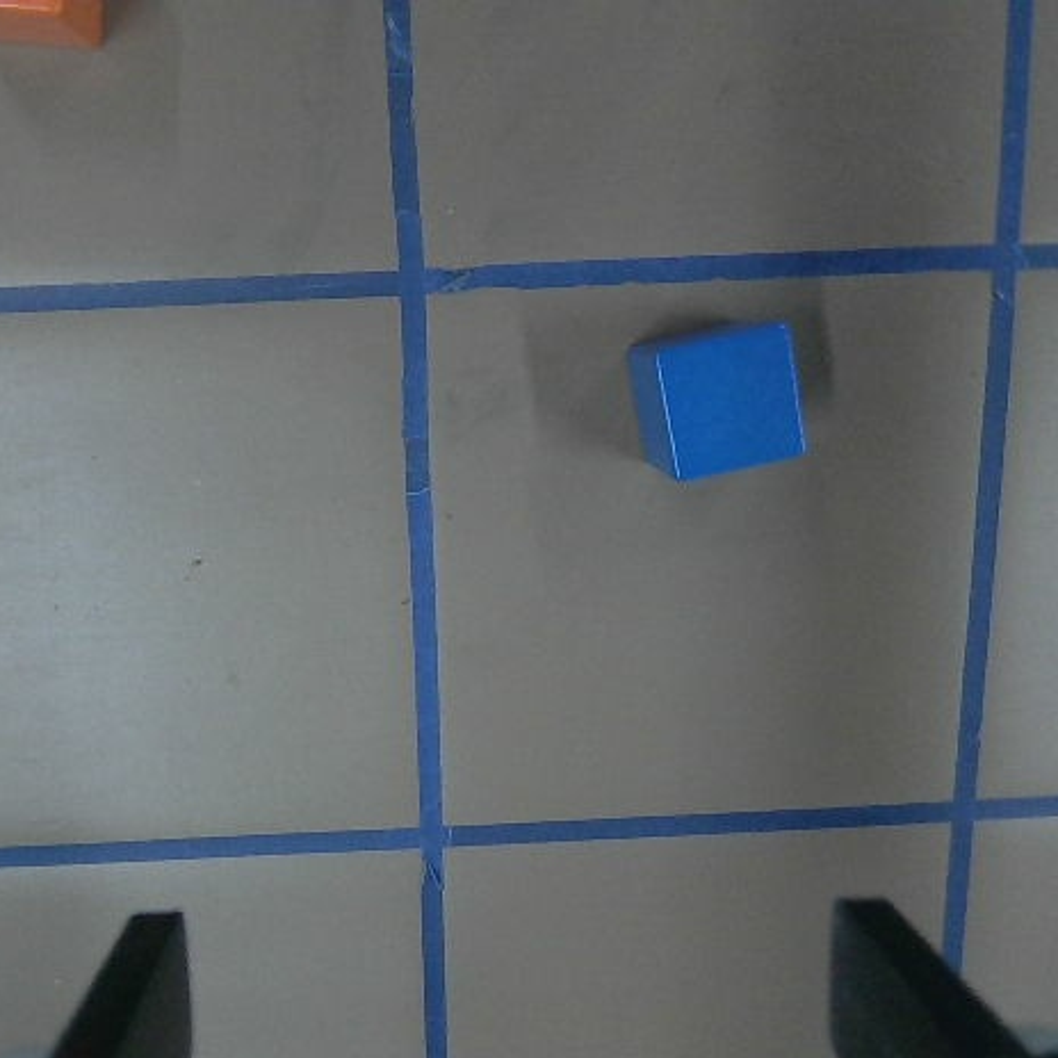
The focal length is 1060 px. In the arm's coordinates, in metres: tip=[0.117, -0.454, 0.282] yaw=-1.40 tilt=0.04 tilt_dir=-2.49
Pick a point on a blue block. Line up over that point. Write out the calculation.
Blue block: at (717, 393)
Going straight down, the gripper lands at: (441, 584)
Gap right in the picture ≈ 0.100 m
Gap up in the picture ≈ 0.077 m
Picture right, in the arm's axes = (cos(yaw), sin(yaw)) = (cos(-1.40), sin(-1.40)) = (0.170, -0.985)
Picture up, in the arm's axes = (-sin(yaw), cos(yaw)) = (0.985, 0.170)
Move = gap right × picture right + gap up × picture up = 0.100 × (0.170, -0.985) + 0.077 × (0.985, 0.170) = (0.093, -0.085) m
Goal = tip + move = (0.117, -0.454) + (0.093, -0.085) = (0.210, -0.539) m
Length of the move = √(0.093² + (-0.085)²) = 0.126 m
Already lined up (within 0.02 m)? 0.126 ≥ 0.02, so no
